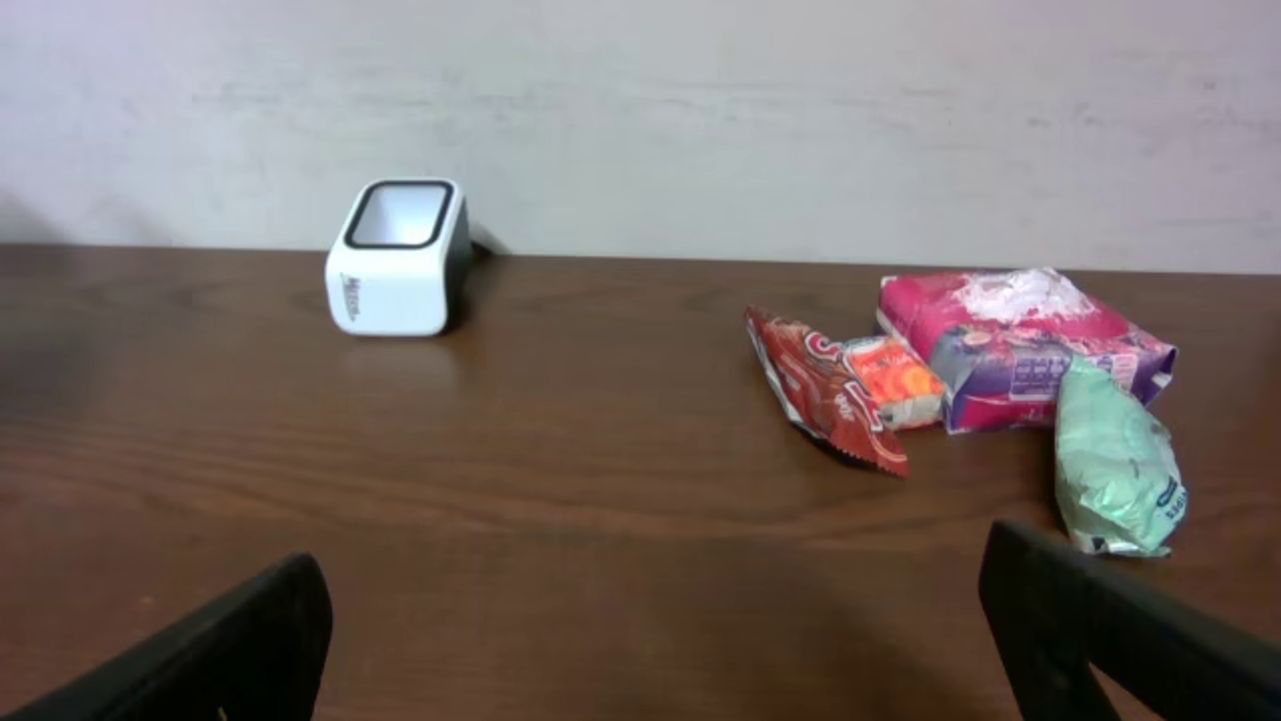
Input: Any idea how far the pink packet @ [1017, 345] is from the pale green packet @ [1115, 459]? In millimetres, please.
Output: Around 91 millimetres.
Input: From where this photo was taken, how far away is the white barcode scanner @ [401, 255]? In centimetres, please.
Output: Roughly 45.7 centimetres from the viewpoint.
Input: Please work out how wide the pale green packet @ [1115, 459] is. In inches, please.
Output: Looks like 2.1 inches.
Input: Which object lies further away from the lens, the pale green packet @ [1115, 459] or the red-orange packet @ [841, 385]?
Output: The red-orange packet is the more distant one.
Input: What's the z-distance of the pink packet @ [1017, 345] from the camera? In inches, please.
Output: That's 14.6 inches.
